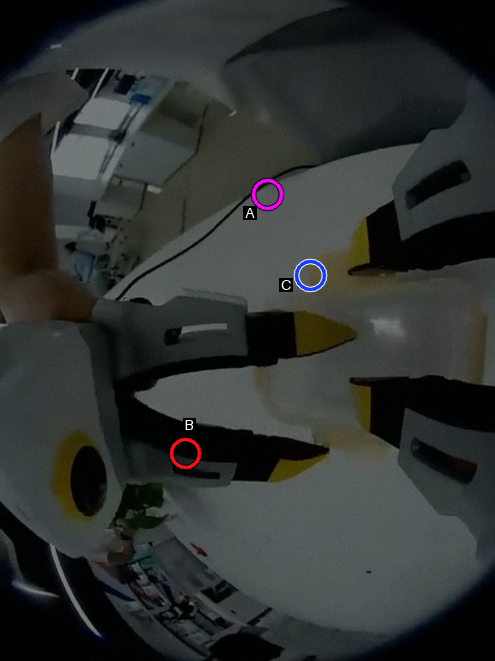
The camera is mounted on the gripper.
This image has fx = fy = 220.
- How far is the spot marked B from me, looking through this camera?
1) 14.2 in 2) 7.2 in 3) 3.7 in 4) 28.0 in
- 3
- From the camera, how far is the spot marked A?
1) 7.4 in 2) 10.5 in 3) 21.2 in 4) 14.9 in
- 2
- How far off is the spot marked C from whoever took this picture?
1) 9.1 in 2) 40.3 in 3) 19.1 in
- 1
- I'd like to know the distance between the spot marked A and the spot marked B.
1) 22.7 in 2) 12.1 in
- 2
